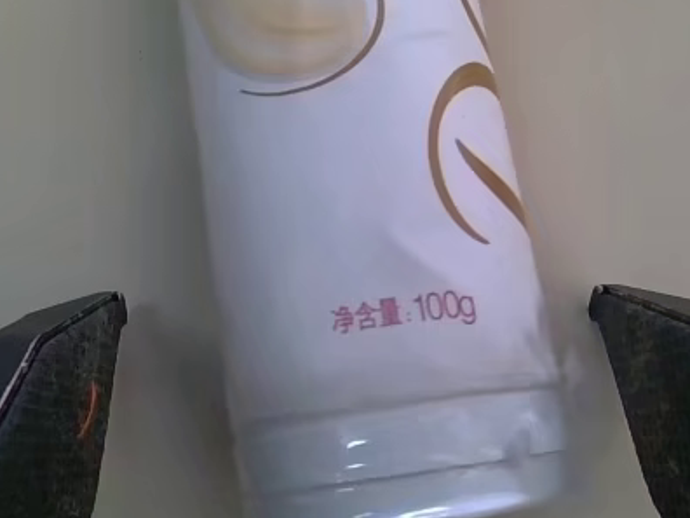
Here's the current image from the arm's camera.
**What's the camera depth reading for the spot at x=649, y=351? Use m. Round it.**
0.09 meters.

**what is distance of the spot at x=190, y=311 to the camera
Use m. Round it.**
0.11 meters.

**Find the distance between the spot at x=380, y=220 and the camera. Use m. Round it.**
0.09 meters.

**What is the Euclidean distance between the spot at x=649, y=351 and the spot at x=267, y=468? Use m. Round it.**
0.05 meters.

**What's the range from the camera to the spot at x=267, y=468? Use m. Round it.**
0.09 meters.

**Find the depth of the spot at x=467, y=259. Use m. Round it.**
0.09 meters.

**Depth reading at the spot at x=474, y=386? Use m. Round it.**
0.09 meters.

